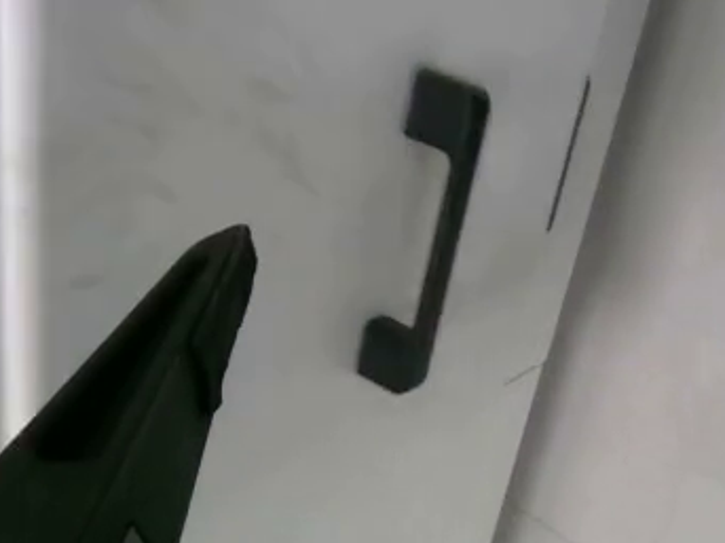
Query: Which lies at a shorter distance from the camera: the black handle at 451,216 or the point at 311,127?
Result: the point at 311,127
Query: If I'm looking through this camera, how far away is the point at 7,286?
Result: 8.8 inches
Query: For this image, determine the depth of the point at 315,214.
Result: 11.4 inches
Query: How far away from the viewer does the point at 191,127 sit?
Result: 9.5 inches
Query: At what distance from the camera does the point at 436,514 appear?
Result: 17.4 inches
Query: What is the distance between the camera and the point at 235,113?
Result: 9.8 inches
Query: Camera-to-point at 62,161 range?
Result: 8.6 inches
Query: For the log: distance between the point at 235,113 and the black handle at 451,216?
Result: 4.8 inches
